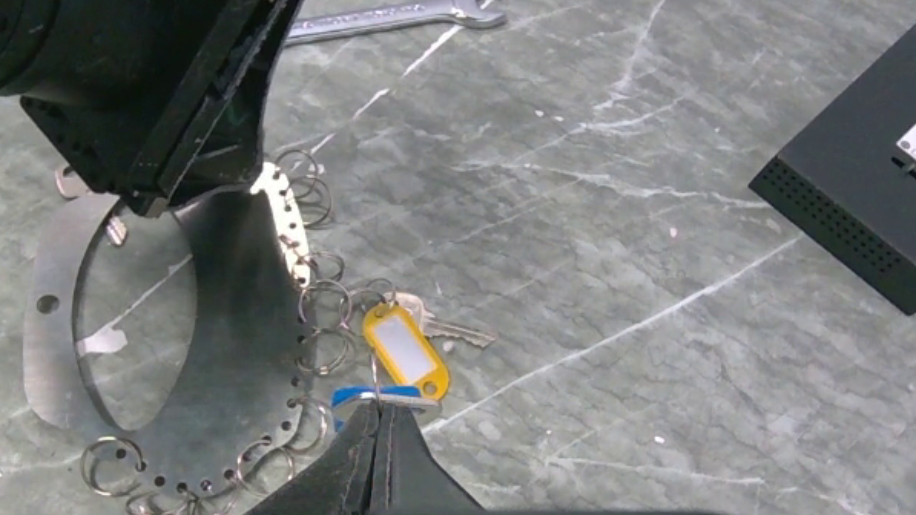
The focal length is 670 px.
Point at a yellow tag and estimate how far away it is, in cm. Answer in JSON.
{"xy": [392, 333], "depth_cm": 29.2}
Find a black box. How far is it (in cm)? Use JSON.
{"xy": [902, 178], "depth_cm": 32.4}
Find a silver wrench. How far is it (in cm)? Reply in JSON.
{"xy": [454, 6], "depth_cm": 37.3}
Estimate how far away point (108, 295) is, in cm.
29.1
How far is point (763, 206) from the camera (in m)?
0.341
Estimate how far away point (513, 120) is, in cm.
34.9
